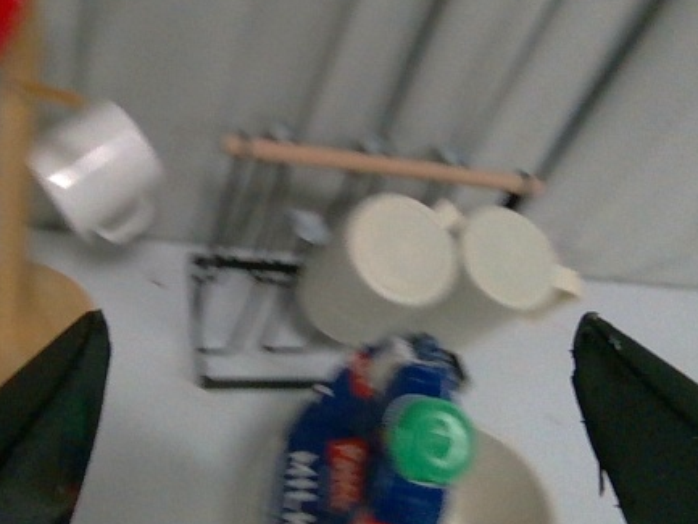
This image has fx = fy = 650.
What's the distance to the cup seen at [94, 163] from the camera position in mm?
~389 mm
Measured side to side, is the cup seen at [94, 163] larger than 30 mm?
Yes
